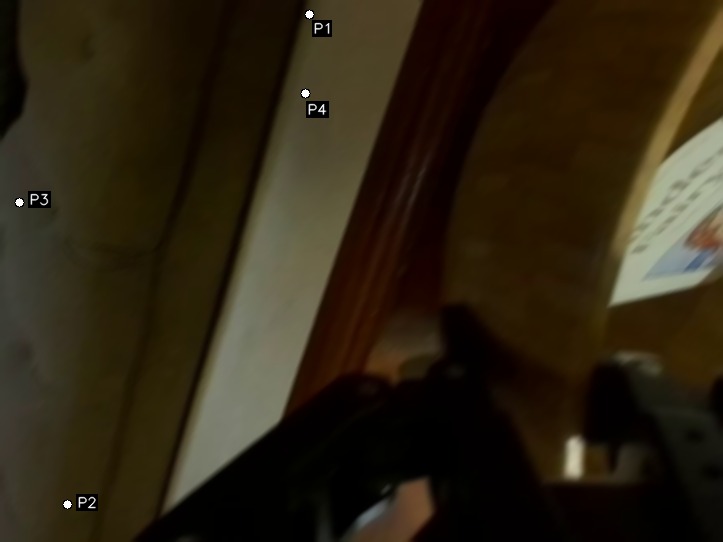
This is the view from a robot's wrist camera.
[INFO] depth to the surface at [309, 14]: 57cm
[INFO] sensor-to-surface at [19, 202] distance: 65cm
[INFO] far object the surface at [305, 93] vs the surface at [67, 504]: the surface at [67, 504]
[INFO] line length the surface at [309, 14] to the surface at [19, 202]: 36cm
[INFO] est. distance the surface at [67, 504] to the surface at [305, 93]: 50cm
